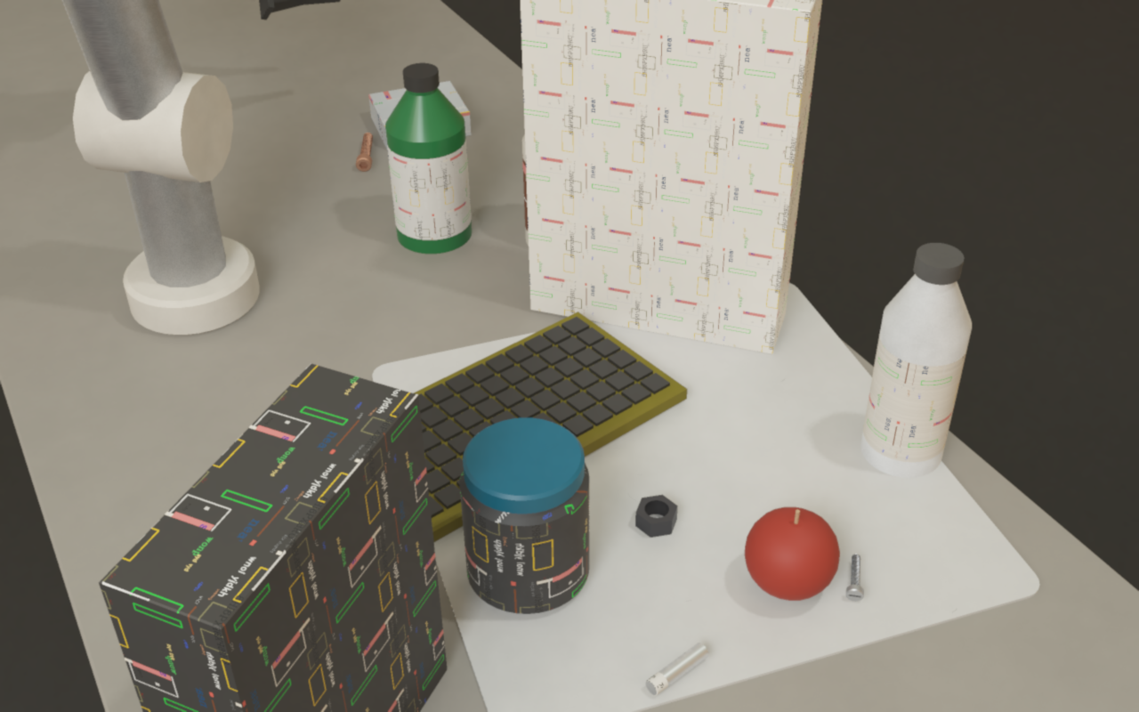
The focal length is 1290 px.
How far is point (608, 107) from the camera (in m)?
0.946
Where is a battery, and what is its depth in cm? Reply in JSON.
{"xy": [676, 668], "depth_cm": 77.8}
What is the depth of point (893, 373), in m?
0.875
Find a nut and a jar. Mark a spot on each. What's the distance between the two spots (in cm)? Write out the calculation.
Nut: at (656, 508), depth ≈ 89.1 cm
Jar: at (526, 515), depth ≈ 77.0 cm
Offset in the image plane ≈ 8.6 cm
Depth offset = 89.1 − 77.0 = 12.1 cm
Straight-line distance = √(offset in the image plane² + depth offset²) = √(8.6² + 12.1²) = 14.8 cm
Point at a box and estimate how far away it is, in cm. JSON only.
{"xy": [293, 566], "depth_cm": 58.2}
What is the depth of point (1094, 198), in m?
2.867
